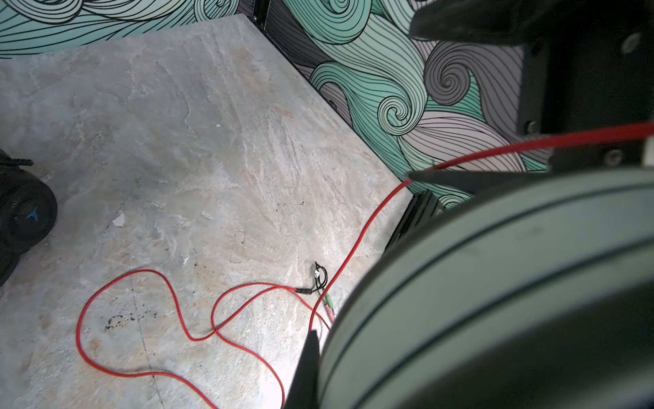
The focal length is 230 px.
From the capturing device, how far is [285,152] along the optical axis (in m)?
0.546

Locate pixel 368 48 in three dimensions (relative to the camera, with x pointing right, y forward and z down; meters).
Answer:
(0.123, 0.606, -0.400)

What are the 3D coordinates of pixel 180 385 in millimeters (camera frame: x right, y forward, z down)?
(-197, 319, 228)

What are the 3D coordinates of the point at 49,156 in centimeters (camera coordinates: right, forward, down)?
(-41.6, 35.0, -7.7)

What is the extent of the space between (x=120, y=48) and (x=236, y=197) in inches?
14.57

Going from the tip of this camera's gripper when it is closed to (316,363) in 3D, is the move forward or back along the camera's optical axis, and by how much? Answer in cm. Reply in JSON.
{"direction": "back", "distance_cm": 1.9}

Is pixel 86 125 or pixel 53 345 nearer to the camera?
pixel 53 345

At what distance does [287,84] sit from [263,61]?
0.085 m

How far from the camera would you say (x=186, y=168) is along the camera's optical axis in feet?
1.416

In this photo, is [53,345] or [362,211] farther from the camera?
[362,211]

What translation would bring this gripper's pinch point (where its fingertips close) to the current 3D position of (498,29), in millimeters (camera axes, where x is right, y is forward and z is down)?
(91, 23, -137)

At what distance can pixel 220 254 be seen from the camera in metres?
0.403

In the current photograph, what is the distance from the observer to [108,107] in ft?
1.355

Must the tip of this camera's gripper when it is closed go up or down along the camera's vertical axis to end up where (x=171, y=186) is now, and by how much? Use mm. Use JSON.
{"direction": "up", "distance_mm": 90}

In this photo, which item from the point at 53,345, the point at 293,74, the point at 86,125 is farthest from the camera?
the point at 293,74

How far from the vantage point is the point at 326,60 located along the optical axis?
0.689m

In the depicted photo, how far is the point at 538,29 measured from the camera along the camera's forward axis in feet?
0.377

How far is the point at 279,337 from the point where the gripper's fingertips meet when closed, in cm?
34.5

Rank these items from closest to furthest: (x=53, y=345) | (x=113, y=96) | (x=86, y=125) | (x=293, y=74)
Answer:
(x=53, y=345) < (x=86, y=125) < (x=113, y=96) < (x=293, y=74)

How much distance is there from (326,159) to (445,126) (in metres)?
0.327

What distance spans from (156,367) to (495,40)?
0.471m

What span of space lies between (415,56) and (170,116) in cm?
56.6

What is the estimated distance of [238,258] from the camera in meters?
0.413

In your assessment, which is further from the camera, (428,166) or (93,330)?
(428,166)

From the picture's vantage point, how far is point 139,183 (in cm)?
38.9

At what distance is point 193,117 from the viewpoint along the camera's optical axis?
478 mm

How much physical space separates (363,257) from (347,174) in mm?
206
